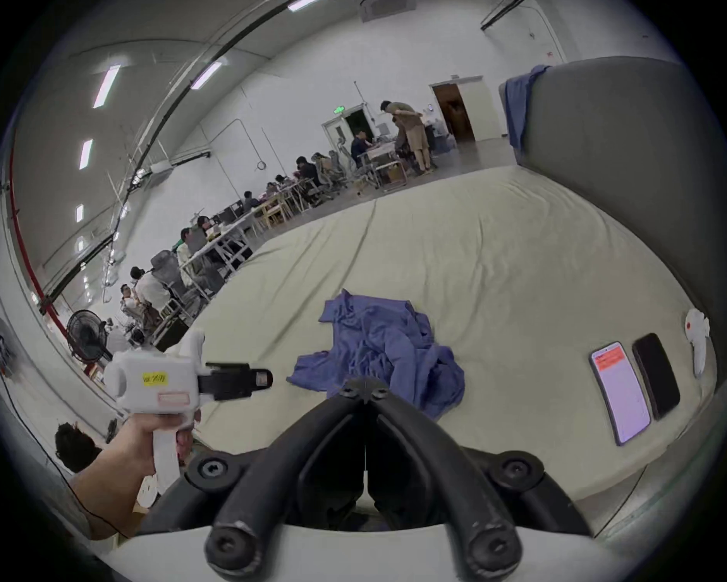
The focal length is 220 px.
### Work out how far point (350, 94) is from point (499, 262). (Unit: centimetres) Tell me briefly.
Measured point to point, point (350, 94) and point (499, 262) are 738.8 cm apart.

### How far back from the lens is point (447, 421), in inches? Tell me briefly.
From the lens, point (447, 421) is about 10.8 in away.

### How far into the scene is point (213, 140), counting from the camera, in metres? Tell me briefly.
From where the picture was taken, point (213, 140) is about 6.042 m away.

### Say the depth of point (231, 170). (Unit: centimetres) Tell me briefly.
Point (231, 170) appears at a camera distance of 689.5 cm.

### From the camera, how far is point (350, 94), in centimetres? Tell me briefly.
Point (350, 94) has a depth from the camera of 491.4 cm.

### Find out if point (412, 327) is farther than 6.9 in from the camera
yep

